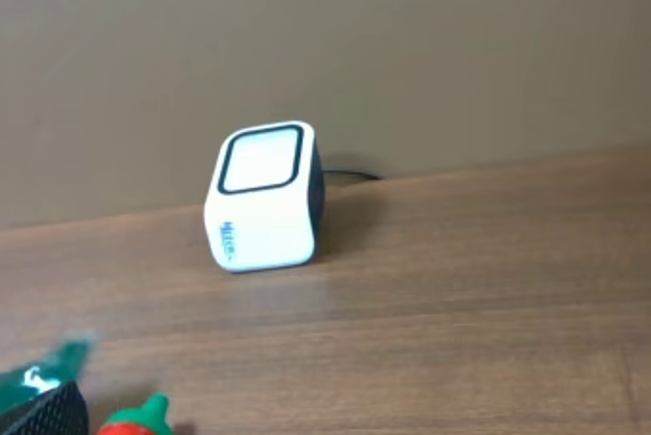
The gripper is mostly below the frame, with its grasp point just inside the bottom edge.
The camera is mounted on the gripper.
Distance from the claw tips to the white barcode scanner located at 267,186 is estimated at 17.1 in.
